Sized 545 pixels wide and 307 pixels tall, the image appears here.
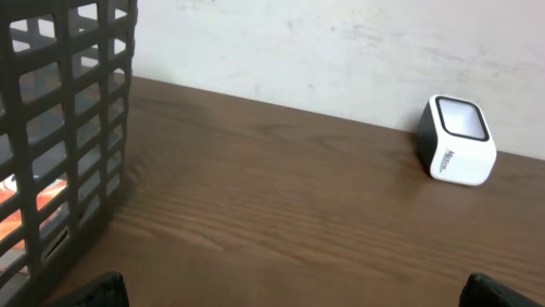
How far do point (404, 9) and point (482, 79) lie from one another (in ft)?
0.583

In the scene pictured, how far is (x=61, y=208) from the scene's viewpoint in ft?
0.819

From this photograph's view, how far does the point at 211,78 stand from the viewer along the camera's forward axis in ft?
1.992

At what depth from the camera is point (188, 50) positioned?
58.8cm

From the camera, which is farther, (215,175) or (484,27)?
(484,27)

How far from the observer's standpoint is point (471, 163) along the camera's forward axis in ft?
1.537

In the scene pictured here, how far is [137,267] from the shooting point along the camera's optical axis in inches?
11.25

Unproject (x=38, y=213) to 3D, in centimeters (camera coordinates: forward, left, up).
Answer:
(20.6, 13.4, -3.4)

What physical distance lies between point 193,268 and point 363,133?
0.375 m

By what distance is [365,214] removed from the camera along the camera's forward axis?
393mm

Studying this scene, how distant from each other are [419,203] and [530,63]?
0.327 meters

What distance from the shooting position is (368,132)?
582mm

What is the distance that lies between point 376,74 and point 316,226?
1.052 ft

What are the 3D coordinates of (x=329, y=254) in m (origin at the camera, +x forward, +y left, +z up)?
(0.332, -0.055, -0.097)

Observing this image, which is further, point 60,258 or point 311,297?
point 311,297

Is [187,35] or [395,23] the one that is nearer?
[395,23]

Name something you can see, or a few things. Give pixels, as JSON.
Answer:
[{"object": "orange packet", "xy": [2, 230]}]

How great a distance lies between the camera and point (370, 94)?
0.593m
